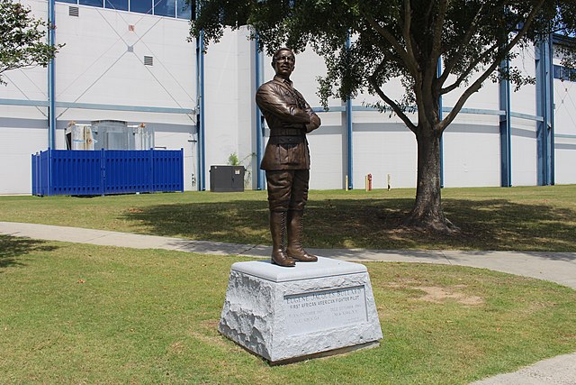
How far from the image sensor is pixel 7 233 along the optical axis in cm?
1288

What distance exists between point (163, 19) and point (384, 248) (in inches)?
1000

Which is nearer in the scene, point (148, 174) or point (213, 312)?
point (213, 312)

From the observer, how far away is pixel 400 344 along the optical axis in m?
5.29

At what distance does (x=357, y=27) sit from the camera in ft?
42.1

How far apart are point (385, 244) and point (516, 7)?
24.7 ft

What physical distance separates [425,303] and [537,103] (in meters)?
37.1

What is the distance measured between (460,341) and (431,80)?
10.0 meters

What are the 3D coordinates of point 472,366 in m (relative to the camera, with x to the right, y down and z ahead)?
(1.53, 1.45, 4.73)

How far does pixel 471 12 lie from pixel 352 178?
19195 millimetres

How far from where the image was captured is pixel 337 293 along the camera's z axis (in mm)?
5258

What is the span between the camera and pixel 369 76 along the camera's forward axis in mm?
17609

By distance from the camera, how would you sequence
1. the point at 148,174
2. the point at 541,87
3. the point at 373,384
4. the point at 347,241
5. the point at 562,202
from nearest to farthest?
the point at 373,384
the point at 347,241
the point at 562,202
the point at 148,174
the point at 541,87

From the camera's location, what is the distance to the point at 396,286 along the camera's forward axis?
310 inches

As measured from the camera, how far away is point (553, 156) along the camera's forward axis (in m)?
40.0

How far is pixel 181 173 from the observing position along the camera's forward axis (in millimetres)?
31312

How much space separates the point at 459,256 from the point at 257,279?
6693 millimetres

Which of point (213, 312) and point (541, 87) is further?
point (541, 87)

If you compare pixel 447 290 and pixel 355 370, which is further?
pixel 447 290

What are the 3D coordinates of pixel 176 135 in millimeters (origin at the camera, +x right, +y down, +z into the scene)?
(-6577, -3355, 33562)

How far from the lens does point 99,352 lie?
4.97 m

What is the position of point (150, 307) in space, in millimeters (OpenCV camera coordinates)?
(-1572, 1319, 6496)

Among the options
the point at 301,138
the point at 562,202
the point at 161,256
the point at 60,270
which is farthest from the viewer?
the point at 562,202
